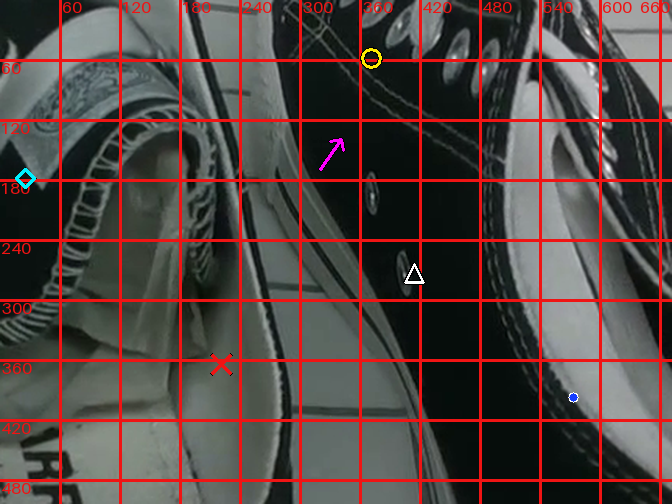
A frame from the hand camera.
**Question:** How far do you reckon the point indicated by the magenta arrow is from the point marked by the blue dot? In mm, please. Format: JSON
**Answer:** {"estimate_mm": 103}

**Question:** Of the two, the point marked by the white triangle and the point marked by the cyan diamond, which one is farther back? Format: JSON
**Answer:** {"estimate": "point marked by the white triangle"}

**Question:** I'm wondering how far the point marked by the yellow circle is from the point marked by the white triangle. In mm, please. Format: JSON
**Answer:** {"estimate_mm": 56}

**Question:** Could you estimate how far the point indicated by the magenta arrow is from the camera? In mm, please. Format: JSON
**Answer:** {"estimate_mm": 298}

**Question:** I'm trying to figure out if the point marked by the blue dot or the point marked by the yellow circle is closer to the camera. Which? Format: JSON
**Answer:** {"estimate": "point marked by the blue dot"}

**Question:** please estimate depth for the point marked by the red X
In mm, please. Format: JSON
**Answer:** {"estimate_mm": 242}

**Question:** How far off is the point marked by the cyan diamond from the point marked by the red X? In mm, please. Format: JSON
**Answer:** {"estimate_mm": 47}

